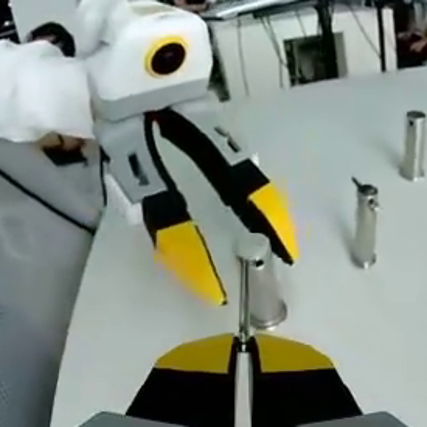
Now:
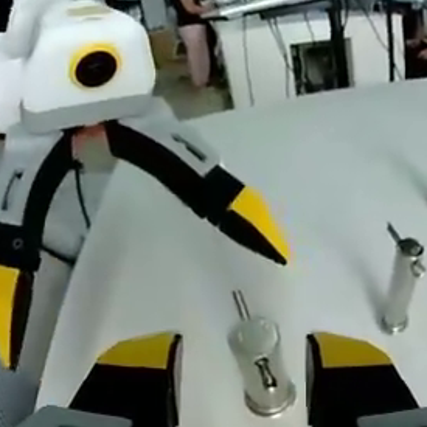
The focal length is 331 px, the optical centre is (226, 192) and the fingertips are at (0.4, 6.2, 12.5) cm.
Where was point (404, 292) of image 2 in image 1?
[366, 228]
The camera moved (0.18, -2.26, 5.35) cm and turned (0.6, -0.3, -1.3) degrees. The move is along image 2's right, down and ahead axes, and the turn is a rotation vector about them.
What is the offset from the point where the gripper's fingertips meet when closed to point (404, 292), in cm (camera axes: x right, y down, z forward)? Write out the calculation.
Match in image 1: (366, 228)
Lens distortion: too large to triangulate
Depth by eye ≈ 14.3 cm
Right of the camera ≈ 8.9 cm
Down from the camera ≈ 5.0 cm
From the fingertips = (right, down, depth) − fingertips = (8.9, 5.0, 14.3) − (0.4, 6.2, 12.5) = (8.5, -1.2, 1.8) cm
Between the fingers? no
